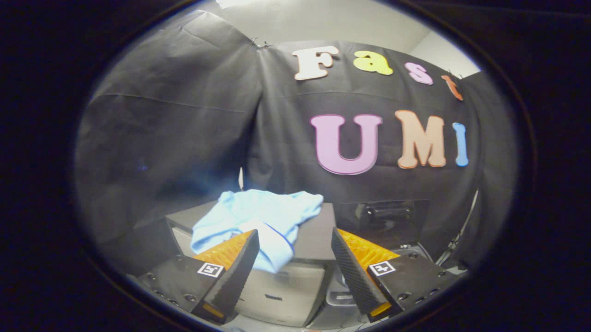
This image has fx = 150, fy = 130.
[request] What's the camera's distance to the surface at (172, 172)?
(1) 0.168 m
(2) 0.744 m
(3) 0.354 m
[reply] (3)
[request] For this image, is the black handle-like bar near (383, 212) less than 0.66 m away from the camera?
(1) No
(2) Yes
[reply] (2)
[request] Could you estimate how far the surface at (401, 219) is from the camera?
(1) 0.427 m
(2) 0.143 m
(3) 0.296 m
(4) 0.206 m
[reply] (1)
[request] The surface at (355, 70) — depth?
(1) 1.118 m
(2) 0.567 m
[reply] (2)
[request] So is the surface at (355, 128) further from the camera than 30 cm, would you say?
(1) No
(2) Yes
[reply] (2)
